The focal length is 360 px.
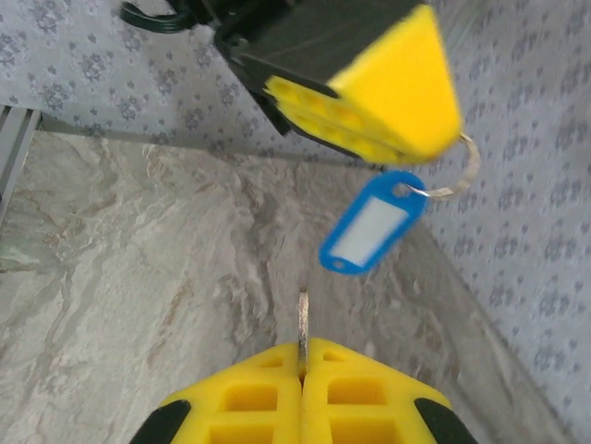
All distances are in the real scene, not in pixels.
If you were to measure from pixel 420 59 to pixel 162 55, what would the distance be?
0.62m

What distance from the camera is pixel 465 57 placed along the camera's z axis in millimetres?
722

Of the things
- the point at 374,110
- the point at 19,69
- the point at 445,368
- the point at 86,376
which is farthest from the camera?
the point at 19,69

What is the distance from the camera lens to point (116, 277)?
445mm

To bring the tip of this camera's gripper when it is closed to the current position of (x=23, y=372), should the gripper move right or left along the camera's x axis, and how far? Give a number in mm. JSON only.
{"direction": "left", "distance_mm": 264}

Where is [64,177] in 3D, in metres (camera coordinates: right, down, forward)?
(-0.345, -0.067, 0.531)

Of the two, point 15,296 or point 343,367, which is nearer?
point 343,367

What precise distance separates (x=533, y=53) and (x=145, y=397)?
761mm

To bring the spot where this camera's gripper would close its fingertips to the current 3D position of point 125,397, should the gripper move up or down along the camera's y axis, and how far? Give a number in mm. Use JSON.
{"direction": "down", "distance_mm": 139}

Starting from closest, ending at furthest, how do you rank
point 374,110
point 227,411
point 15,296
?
point 227,411, point 374,110, point 15,296

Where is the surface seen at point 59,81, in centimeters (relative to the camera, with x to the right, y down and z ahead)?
(-39.5, -23.4, 59.4)

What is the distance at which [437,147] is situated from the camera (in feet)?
0.35

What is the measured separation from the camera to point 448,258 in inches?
29.02

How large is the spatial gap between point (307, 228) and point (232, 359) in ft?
0.92

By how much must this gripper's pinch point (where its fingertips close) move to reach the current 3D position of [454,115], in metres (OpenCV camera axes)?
(0.045, -0.067, 0.011)

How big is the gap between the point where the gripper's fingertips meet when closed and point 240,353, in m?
0.37

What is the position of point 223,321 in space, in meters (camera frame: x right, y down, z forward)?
(-0.093, 0.125, 0.454)

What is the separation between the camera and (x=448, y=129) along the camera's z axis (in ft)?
0.34

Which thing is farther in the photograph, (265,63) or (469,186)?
(469,186)

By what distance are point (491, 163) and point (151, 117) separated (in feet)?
2.11

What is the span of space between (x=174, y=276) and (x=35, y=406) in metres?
0.19

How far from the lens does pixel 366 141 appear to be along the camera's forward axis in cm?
12.2

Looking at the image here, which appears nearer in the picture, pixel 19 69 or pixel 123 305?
pixel 123 305

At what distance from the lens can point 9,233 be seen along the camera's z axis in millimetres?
439

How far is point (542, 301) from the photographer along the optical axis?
0.57 metres

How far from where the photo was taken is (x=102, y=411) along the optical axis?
34.2 cm

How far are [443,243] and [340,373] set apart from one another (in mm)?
745
